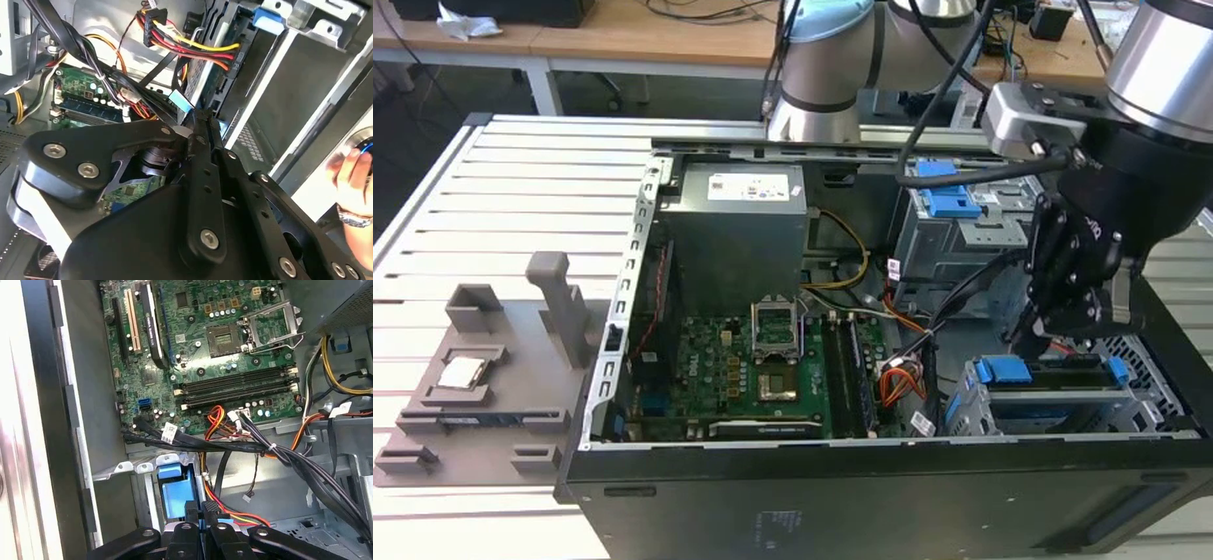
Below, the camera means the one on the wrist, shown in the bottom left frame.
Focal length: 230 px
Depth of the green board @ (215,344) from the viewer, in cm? 31.4 cm
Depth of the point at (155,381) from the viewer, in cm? 31.8 cm
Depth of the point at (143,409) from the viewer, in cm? 31.2 cm
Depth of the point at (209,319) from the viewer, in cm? 31.7 cm
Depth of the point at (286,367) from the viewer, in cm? 29.4 cm
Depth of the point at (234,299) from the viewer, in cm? 30.8 cm
